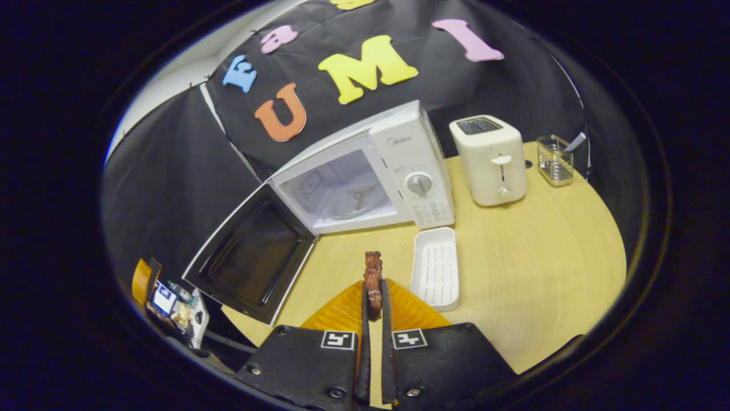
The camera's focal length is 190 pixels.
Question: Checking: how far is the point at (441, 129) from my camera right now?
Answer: 24.1 in

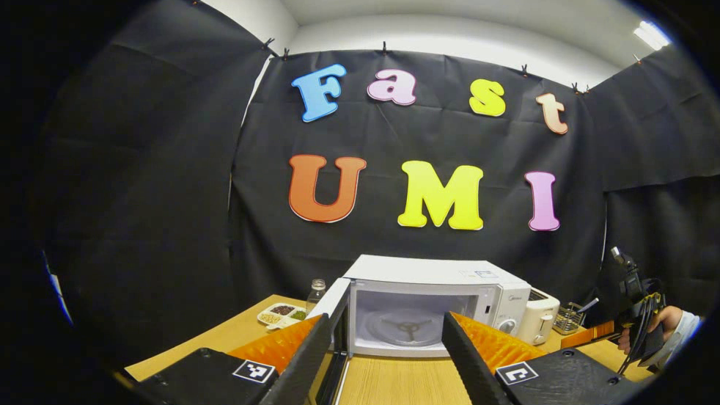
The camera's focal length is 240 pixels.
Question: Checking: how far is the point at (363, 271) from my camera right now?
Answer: 20.2 in

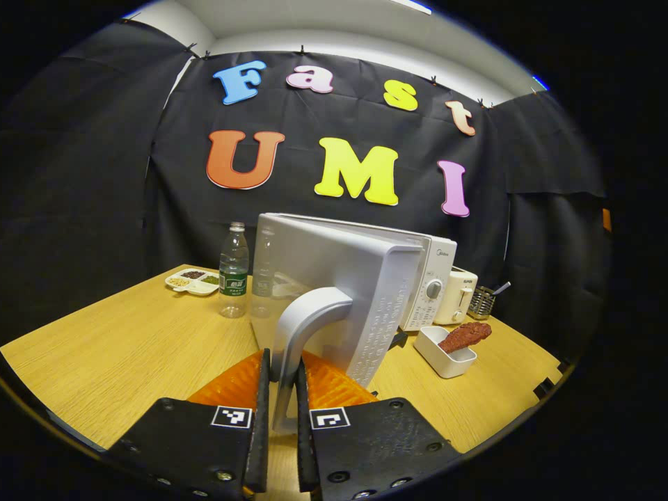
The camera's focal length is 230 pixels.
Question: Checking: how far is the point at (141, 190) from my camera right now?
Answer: 23.3 in

